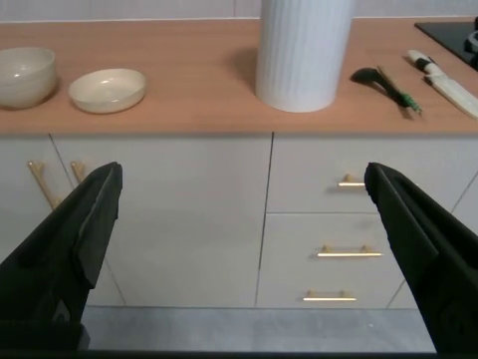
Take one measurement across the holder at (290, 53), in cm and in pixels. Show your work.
Physical size ≈ 12.7 cm
Edge pixels: (259, 51), (344, 58)
Size in pixels = √((344 - 259)² + (58 - 51)²) = 85 px
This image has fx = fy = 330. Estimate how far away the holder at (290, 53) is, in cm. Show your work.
Distance from the camera = focal length · physical size / size in pixels = 330 · 12.7 / 85 = 49.3 cm
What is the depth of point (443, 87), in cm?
56.3
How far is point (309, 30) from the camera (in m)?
0.438
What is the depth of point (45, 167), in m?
0.587
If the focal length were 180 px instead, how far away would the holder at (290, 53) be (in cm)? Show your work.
Distance from the camera = focal length · physical size / size in pixels = 180 · 12.7 / 85 = 26.9 cm
